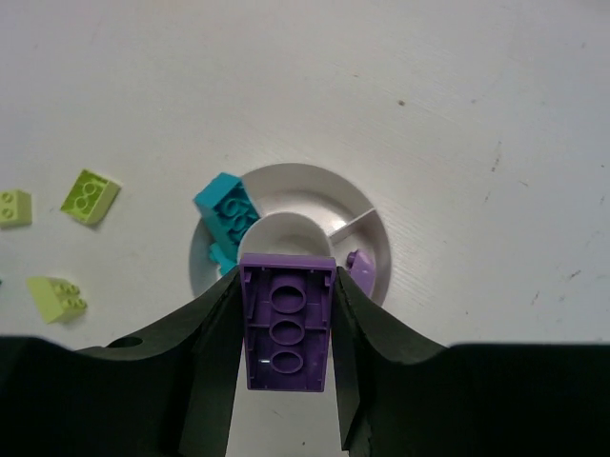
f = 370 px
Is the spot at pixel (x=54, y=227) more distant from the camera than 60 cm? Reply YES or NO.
NO.

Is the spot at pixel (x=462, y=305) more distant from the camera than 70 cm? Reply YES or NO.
NO.

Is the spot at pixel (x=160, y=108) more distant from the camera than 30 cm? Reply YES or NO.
YES.

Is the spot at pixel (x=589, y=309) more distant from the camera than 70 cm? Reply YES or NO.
NO.

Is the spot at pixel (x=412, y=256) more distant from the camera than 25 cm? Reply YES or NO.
YES.

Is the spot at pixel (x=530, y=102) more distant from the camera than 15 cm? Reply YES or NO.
YES.

